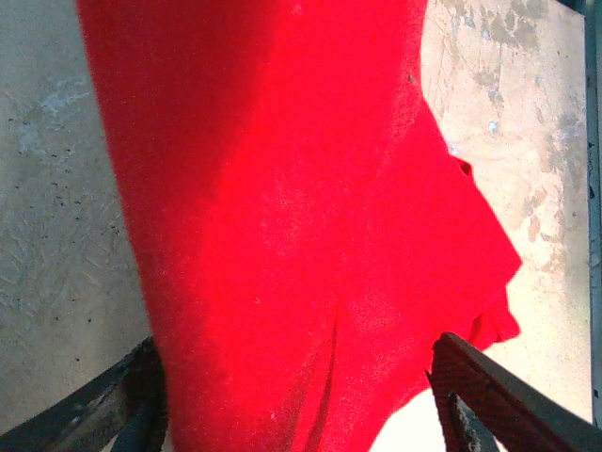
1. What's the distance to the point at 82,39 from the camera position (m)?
Estimated at 0.178 meters.
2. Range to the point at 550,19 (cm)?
Maybe 29.9 centimeters.
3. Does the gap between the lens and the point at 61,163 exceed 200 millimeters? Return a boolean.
false
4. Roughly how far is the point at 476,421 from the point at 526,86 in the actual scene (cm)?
Straight line: 27.3 centimeters.
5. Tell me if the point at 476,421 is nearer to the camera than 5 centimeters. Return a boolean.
false
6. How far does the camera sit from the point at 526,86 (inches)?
Around 10.7 inches.
